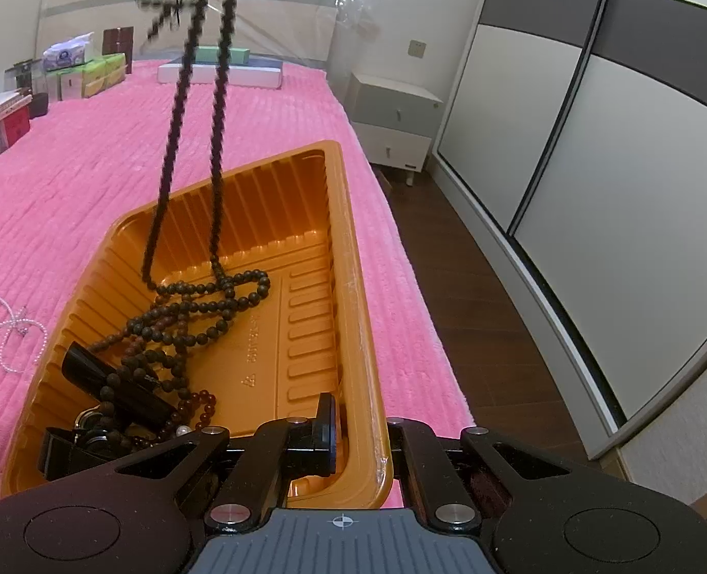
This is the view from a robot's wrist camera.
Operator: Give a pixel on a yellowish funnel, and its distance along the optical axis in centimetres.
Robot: No yellowish funnel in this image.
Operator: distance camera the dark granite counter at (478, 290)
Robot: Dark granite counter not visible.
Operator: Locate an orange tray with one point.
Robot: (343, 243)
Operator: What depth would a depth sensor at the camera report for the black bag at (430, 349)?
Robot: Not visible.
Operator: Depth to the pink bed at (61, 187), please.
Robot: 39.1 cm.
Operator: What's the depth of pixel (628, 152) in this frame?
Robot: 83.8 cm.
